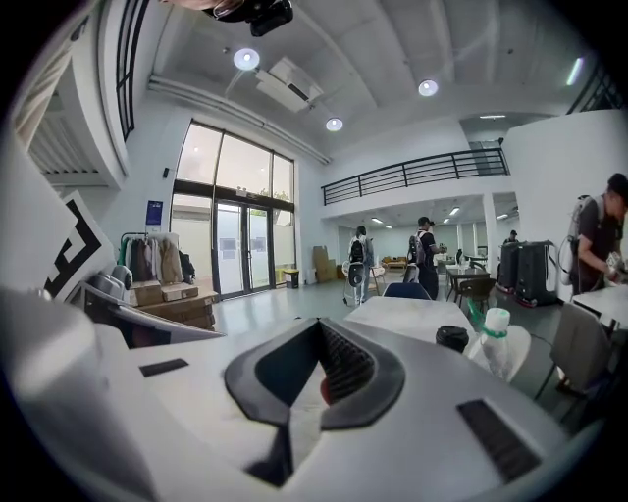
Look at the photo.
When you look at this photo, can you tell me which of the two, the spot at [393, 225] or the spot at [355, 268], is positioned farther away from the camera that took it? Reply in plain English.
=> The spot at [393, 225] lies farther out.
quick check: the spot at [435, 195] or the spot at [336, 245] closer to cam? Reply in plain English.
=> I'd say the spot at [435, 195].
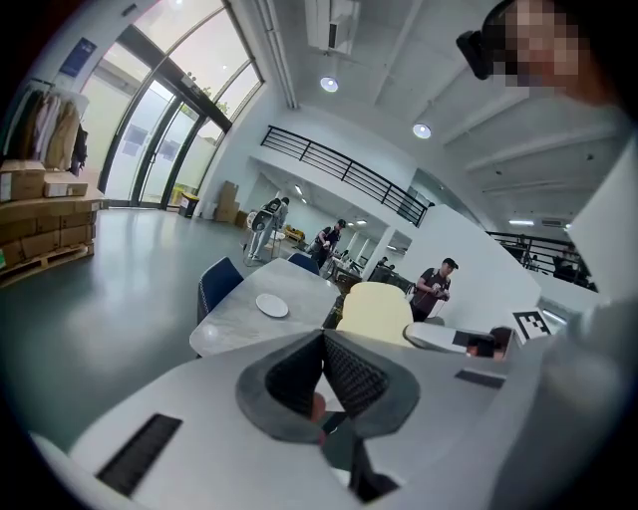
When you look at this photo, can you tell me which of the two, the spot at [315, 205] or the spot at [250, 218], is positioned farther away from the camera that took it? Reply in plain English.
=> The spot at [315, 205] lies farther out.
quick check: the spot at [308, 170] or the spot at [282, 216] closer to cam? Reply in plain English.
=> I'd say the spot at [282, 216].
